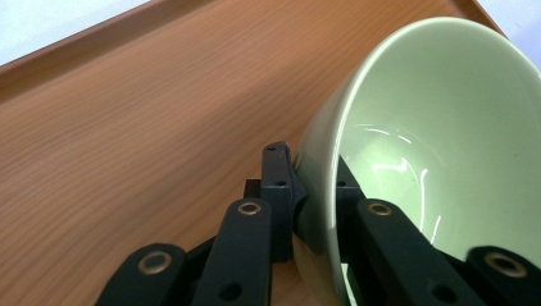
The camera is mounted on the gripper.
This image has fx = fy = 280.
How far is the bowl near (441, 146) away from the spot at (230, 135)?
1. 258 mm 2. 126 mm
2.
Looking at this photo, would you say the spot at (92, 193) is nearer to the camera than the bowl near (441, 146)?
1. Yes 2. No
1.
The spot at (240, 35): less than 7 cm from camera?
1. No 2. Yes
1.
